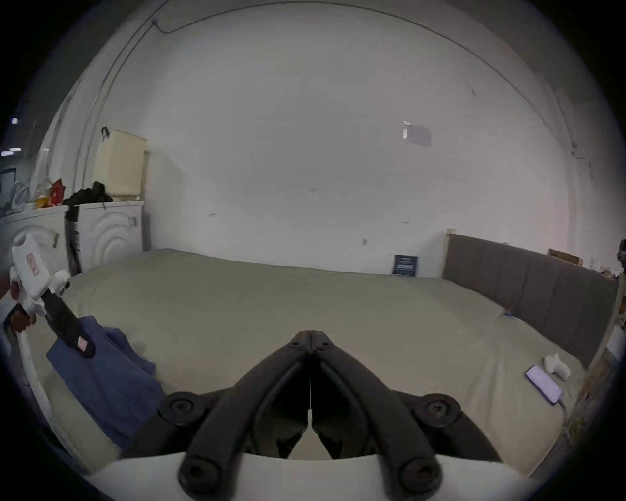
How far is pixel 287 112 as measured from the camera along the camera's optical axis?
0.95m

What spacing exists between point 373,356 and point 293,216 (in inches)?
34.33

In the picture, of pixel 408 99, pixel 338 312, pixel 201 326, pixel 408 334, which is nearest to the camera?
pixel 201 326

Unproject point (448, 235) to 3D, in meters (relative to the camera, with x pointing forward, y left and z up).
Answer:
(1.034, -0.912, 0.103)

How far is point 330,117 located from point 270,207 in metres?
0.69

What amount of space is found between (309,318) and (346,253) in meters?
0.65

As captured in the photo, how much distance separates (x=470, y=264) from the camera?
78.4 centimetres

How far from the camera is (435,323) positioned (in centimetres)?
49.2

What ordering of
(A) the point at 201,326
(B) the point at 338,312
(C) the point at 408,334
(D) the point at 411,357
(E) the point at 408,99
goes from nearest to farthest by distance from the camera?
(D) the point at 411,357 → (A) the point at 201,326 → (C) the point at 408,334 → (B) the point at 338,312 → (E) the point at 408,99

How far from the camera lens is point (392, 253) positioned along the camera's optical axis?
110.6cm

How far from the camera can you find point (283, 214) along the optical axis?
1.07 metres

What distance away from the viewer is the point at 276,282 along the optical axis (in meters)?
0.77

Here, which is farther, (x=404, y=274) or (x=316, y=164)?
(x=404, y=274)

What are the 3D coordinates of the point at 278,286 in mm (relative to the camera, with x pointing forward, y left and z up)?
(730, 140, -145)

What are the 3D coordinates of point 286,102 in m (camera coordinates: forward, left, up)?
(0.934, 0.172, 0.946)

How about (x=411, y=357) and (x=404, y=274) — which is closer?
(x=411, y=357)

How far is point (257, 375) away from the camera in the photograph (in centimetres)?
6.2

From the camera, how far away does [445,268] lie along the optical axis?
1011mm

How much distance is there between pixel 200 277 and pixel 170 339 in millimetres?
433

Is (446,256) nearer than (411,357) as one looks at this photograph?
No

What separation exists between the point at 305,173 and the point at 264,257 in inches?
22.01

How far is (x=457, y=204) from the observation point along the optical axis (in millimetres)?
1043

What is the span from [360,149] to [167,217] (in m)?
1.40
